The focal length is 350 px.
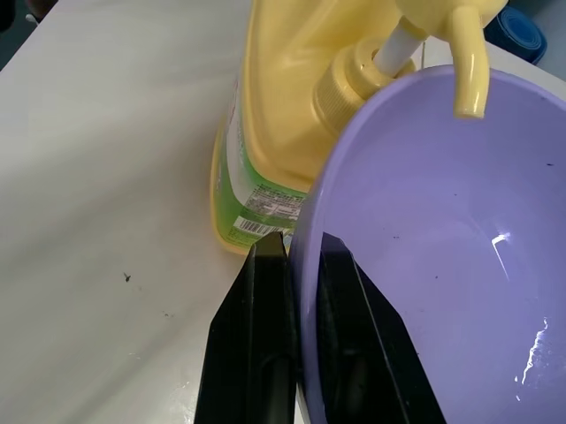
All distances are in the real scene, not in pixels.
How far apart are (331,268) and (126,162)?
0.227 meters

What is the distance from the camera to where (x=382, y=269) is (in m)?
0.124

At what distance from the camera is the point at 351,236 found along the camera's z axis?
0.389 ft

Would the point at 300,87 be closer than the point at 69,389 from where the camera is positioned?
Yes

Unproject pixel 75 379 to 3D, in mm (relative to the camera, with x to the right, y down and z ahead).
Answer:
(-116, 96, 197)

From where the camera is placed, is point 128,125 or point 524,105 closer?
point 524,105

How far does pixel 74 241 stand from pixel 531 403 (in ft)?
0.824

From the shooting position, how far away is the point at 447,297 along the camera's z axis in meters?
0.131

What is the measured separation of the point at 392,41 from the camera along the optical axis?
4.00 inches

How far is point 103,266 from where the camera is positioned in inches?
8.80

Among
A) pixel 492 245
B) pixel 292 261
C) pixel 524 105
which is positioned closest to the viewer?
pixel 292 261

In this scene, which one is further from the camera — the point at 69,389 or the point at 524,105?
the point at 69,389

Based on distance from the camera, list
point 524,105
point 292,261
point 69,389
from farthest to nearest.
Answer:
point 69,389
point 524,105
point 292,261

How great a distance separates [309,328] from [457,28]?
72 mm

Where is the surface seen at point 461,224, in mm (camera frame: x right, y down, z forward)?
(71, 5, 136)

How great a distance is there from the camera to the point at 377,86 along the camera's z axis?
109 millimetres

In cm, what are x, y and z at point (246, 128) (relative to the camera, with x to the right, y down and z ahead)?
(-1.4, -3.5, 14.6)

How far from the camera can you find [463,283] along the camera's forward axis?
13.3 cm

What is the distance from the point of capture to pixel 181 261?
0.238m

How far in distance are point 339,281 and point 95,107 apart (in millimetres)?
268

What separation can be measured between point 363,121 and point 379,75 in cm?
4.1

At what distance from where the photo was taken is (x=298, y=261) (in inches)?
2.89
